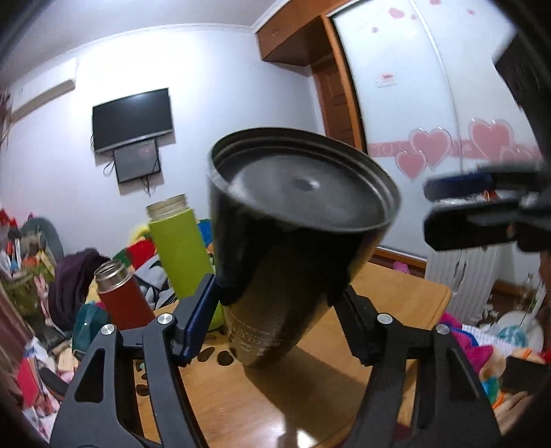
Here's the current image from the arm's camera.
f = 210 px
Q1. The spot at pixel x=268, y=235 or the spot at pixel x=347, y=59, which one's closer?
A1. spot at pixel x=268, y=235

Q2. The spot at pixel x=380, y=79 vs the spot at pixel x=268, y=93: is the first one farther from the camera?
A2. no

Q3. Give me the range from the camera to the spot at pixel x=419, y=369. (Unit: centimeters) Leave out the unit.
A3. 5.5

